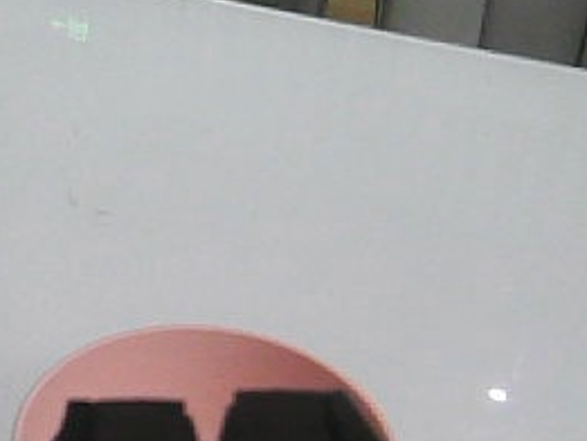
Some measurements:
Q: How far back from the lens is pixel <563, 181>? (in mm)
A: 742 mm.
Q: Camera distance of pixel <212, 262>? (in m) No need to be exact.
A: 0.60 m.
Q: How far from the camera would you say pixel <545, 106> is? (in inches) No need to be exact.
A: 33 in.
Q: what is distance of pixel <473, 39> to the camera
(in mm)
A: 1320 mm.
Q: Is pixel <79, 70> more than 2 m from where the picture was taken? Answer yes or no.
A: No.
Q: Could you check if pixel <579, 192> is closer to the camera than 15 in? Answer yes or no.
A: No.
